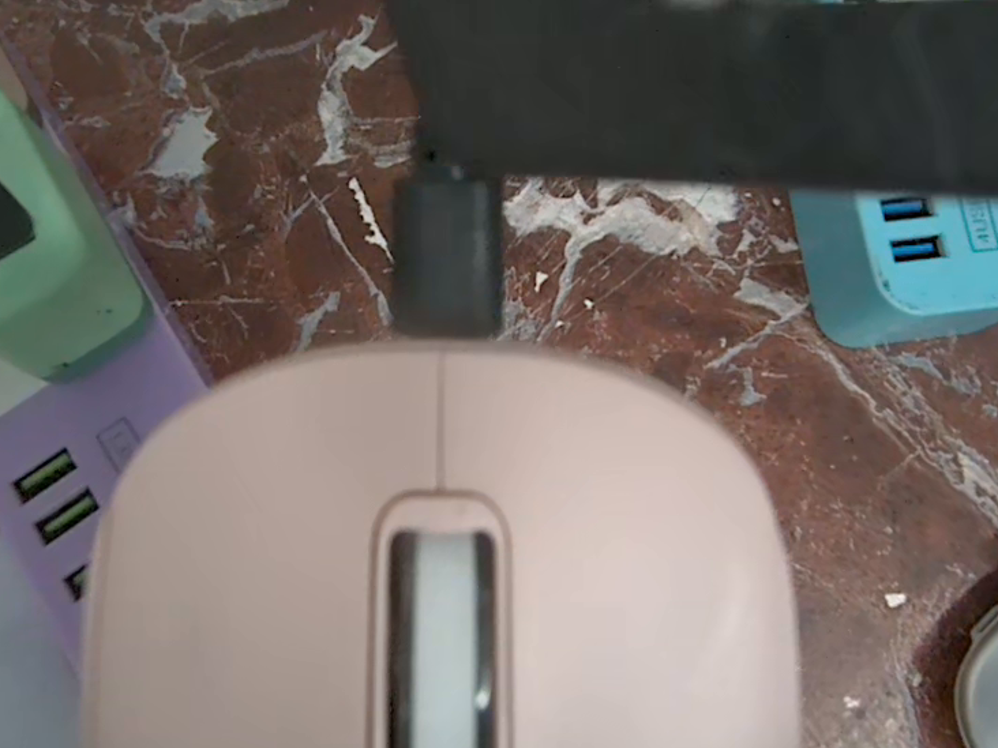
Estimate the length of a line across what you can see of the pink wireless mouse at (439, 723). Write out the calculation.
Actual span ~ 5.1 cm
Endpoints: (83, 723), (798, 723)
Apparent span = 798 - 83 = 715 px
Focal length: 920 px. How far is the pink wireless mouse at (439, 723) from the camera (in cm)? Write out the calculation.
Depth = focal length * actual span / apparent span = 920 * 5.1 / 715 = 6.6 cm
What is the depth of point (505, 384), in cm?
6.7
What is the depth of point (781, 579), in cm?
6.9
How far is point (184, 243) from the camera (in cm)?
23.7
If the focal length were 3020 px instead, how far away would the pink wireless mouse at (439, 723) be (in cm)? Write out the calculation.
Depth = focal length * actual span / apparent span = 3020 * 5.1 / 715 = 21.5 cm
